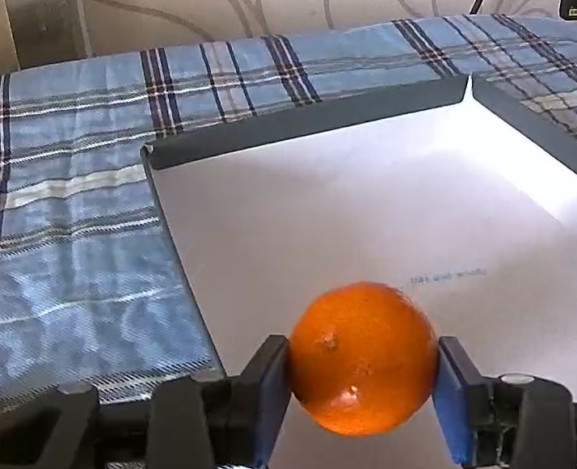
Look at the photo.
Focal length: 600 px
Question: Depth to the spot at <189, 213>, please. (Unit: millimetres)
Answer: around 264 millimetres

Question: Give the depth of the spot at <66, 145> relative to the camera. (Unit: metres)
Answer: around 0.336 metres

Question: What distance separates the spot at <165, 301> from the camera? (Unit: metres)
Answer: around 0.241 metres

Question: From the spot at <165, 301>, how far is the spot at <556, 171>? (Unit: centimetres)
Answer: around 18.0 centimetres

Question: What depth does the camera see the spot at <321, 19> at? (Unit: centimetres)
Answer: around 56.0 centimetres

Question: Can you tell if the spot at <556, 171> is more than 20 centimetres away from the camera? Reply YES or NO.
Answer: YES

